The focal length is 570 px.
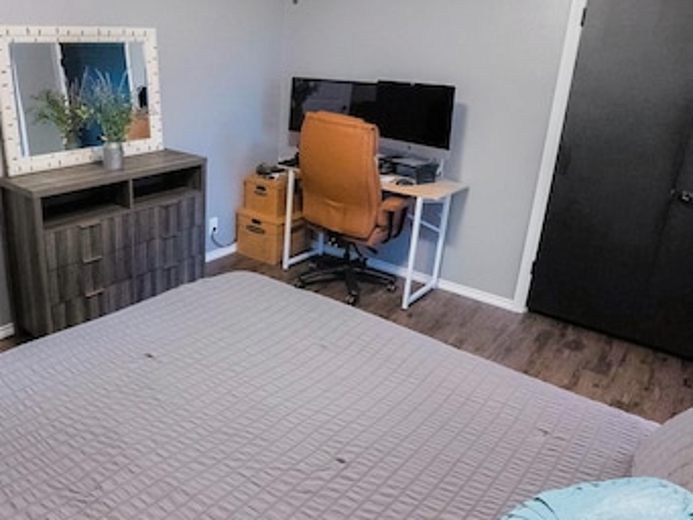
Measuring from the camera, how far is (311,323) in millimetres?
2047

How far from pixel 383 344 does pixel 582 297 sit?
200cm

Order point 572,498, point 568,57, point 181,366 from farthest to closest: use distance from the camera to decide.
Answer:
point 568,57 > point 181,366 > point 572,498

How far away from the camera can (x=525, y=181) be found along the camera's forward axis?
3596 mm

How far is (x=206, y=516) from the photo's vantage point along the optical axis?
1183mm

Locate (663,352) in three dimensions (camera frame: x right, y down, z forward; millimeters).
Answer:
(1628, 483, 3491)

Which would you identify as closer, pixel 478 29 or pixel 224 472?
pixel 224 472

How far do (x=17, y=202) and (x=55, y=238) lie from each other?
27cm

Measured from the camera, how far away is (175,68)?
334 centimetres

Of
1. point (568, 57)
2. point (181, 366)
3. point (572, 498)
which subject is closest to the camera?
point (572, 498)

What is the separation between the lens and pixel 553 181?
349cm

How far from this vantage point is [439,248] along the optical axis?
153 inches

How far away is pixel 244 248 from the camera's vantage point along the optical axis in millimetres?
4207

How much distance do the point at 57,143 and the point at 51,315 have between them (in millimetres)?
918

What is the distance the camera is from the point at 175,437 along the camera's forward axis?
4.53ft

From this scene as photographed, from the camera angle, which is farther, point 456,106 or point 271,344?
point 456,106

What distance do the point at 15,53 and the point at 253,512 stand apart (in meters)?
2.43

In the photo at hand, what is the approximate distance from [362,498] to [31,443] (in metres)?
0.78

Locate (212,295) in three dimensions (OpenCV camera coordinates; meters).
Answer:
(-0.52, 0.14, 2.13)

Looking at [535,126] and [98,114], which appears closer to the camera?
[98,114]

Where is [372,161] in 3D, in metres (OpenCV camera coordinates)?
(0.11, -0.53, 3.12)

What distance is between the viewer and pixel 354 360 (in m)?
1.85

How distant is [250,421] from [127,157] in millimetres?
2179
